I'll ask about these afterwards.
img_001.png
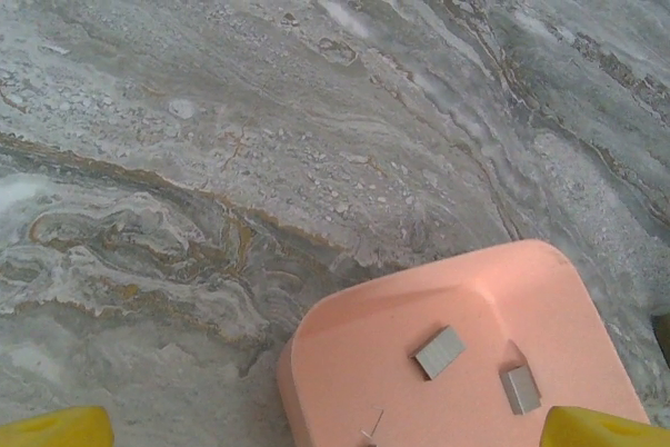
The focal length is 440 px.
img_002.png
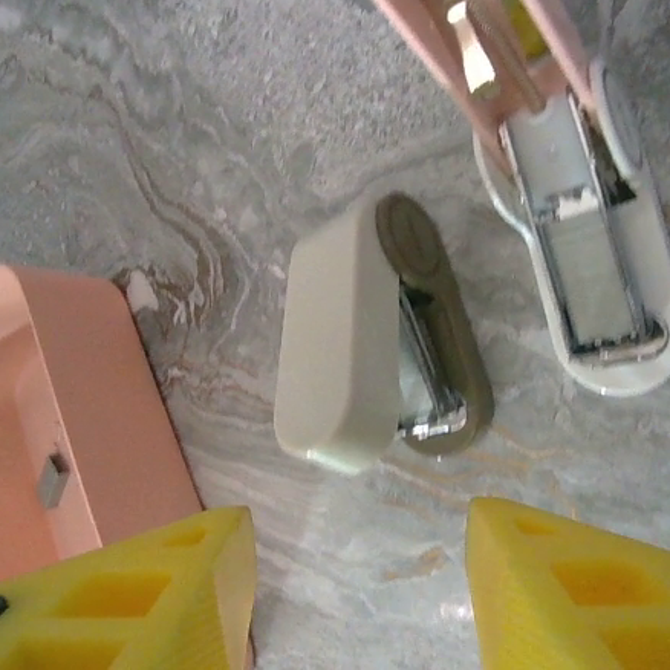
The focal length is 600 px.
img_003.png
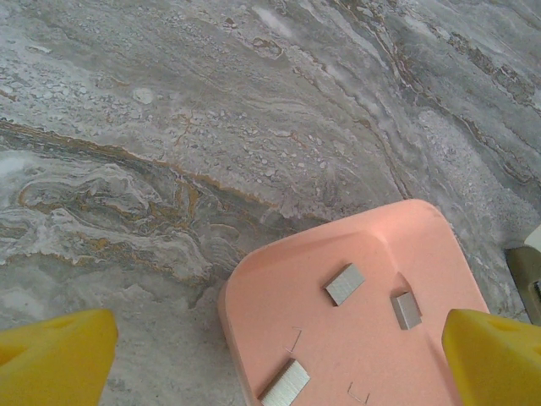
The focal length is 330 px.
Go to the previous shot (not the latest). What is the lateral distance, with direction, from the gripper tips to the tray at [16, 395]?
left: 17.4 centimeters
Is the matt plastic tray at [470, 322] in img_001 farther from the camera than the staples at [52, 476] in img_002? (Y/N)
N
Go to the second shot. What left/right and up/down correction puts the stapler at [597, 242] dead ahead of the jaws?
right: 4.7 centimeters, up: 3.3 centimeters
